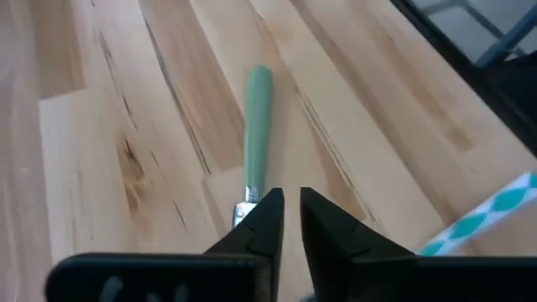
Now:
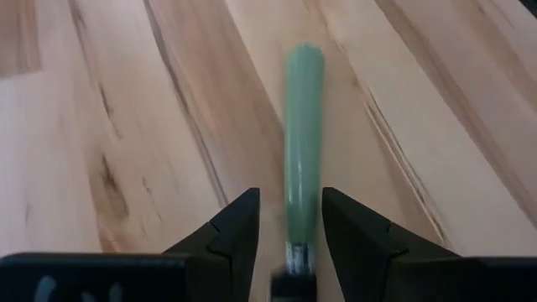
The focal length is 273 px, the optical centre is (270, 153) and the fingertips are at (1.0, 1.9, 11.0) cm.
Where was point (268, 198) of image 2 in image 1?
[235, 163]
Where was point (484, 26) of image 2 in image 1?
[393, 52]
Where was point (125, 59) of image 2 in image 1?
[139, 79]
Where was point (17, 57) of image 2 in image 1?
[69, 80]
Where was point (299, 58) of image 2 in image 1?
[256, 77]
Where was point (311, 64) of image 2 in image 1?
[264, 80]
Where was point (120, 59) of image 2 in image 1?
[136, 79]
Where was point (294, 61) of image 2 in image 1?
[253, 79]
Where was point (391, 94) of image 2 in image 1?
[321, 97]
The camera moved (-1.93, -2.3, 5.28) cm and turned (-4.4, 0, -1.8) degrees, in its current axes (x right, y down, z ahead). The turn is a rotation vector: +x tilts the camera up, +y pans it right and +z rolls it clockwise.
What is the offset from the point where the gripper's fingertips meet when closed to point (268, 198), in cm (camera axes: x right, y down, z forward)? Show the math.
In image 1: (235, 163)
Lens distortion: small
Without the rotation = (235, 163) rotated by (4.4, 0, 1.8) degrees = (235, 141)
Shift in y = 141 - 198 = -57 px
Pixels from centre = 141 - 153 = -12 px
Depth = (focal length * move down - pixels from centre * move ahead) / shift = (273 * (-2.3) - (-12) * 5.28) / (-57) = (-627.9 - (-63.36)) / (-57) = -564.54 / (-57) = 9.9 cm
Right of the camera = (x - centre x) * depth / focal length = (268 - 270) * 9.9 / 273 = -0.1 cm
Down from the camera = (y - centre y) * depth / focal length = (198 - 153) * 9.9 / 273 = 1.6 cm
From the fingertips = (right, down, depth) - fingertips = (-0.1, 1.6, 9.9) - (1.0, 1.9, 11.0) = (-1.1, -0.3, -1.1) cm
Between the fingers? yes
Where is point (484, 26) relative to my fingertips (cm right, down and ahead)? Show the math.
In image 1: (393, 52)
Lens distortion: small
Without the rotation = (393, 52) rotated by (4.4, 0, 1.8) degrees = (400, 32)
Shift in x = 400 - 484 = -84 px
Pixels from centre = 400 - 270 = 130 px
Depth = (focal length * move right - pixels from centre * move ahead) / shift = (273 * (-1.93) - 130 * 5.28) / (-84) = (-526.89 - 686.4) / (-84) = -1213.29 / (-84) = 14.4 cm
Right of the camera: about 11.5 cm
Down from the camera: about -6.8 cm
From the fingertips = (right, down, depth) - fingertips = (11.5, -6.8, 14.4) - (1.0, 1.9, 11.0) = (10.5, -8.7, 3.4) cm
Between the fingers? no
